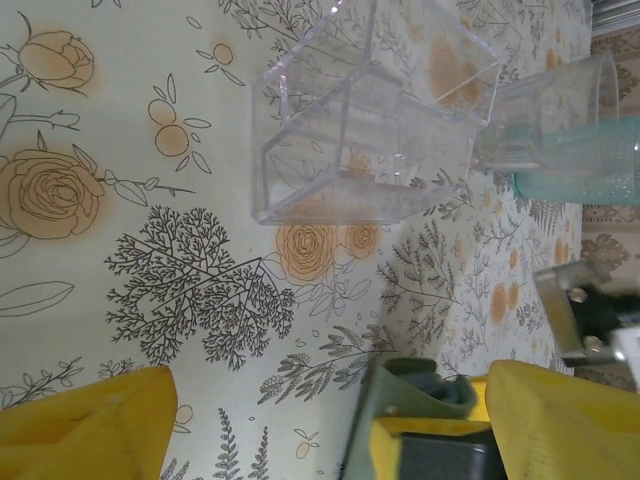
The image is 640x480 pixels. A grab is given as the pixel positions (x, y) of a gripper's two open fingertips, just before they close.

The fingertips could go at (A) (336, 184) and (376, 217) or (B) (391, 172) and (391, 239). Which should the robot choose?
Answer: B

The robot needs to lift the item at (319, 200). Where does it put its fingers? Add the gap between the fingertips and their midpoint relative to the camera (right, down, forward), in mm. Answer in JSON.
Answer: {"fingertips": [[357, 237], [358, 166]], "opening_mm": 36, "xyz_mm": [18, -20, 200]}

